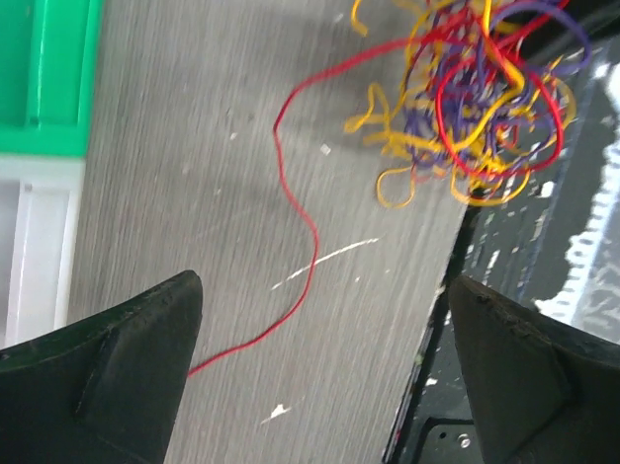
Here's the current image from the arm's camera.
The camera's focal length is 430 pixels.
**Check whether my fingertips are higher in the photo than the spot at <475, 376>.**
Yes.

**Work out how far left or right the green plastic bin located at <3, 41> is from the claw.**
6.3 inches left.

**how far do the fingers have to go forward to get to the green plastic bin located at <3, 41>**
4.8 inches.

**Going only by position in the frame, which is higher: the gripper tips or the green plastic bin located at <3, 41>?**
The green plastic bin located at <3, 41>.

